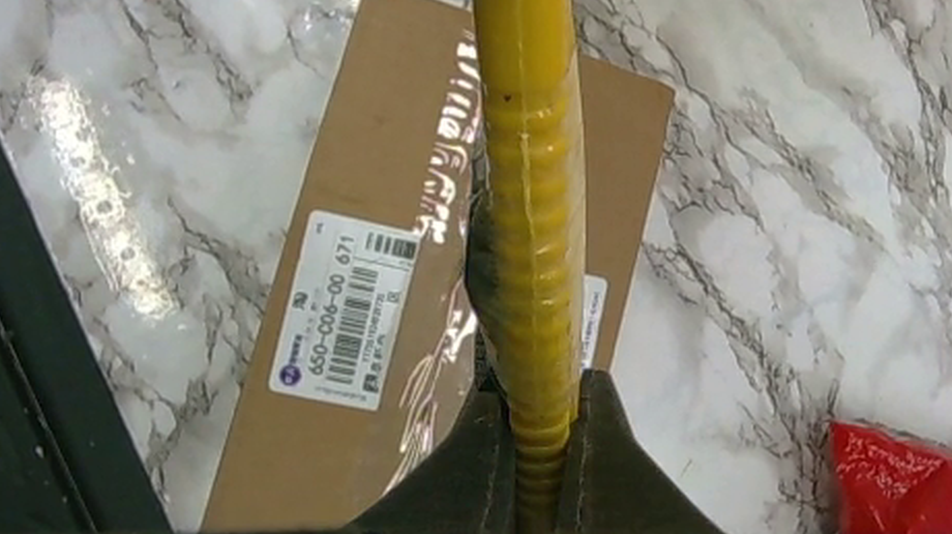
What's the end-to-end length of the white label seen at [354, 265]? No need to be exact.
8 centimeters.
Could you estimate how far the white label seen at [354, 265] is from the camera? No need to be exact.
34 centimeters.
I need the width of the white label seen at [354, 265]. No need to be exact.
5 centimeters.
